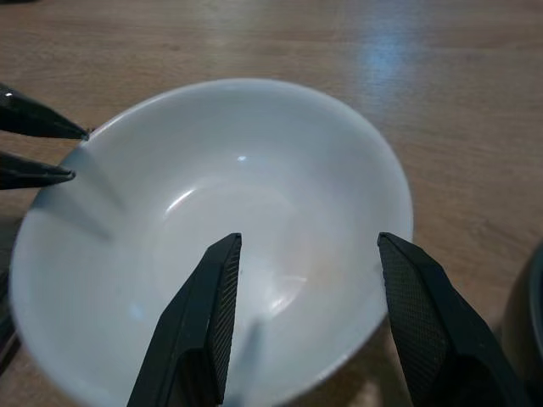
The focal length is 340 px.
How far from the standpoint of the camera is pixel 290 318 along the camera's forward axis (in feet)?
0.478

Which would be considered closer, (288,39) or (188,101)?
(188,101)

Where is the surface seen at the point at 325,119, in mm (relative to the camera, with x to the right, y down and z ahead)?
(26, -38, 170)

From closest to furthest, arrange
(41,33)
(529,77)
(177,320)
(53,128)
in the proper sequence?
(177,320), (53,128), (529,77), (41,33)

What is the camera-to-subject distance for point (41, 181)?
13.7cm

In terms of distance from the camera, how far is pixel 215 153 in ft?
0.645

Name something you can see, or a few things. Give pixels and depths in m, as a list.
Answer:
- bowl [213, 211]: 0.186 m

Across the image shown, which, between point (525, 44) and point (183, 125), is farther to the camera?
point (525, 44)

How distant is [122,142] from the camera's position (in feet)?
0.577

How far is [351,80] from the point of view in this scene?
0.256m

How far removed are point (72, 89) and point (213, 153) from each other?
0.581ft

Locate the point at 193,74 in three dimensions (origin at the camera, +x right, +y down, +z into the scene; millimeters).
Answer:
(-67, -103, 286)

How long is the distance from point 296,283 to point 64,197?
0.378 feet

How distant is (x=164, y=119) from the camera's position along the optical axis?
0.184 m

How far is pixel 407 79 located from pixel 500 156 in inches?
3.49

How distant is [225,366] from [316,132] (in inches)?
4.89

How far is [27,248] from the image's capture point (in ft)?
0.464

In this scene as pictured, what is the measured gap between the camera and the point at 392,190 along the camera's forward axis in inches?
5.42
